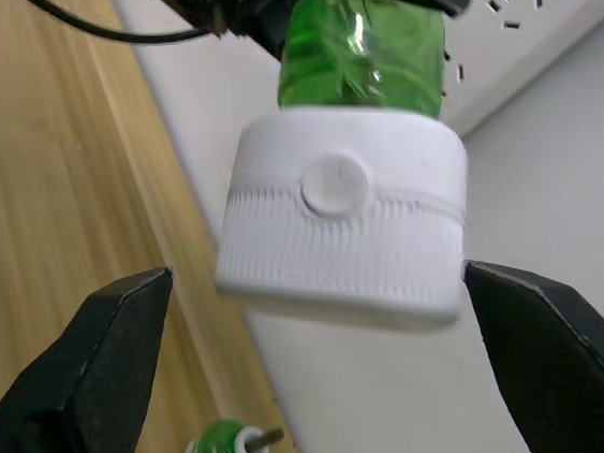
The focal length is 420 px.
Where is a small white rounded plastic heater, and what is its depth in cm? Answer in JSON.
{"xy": [344, 213], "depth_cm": 8.1}
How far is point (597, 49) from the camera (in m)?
0.191
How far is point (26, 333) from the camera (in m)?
0.254
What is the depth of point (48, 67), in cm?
39.1
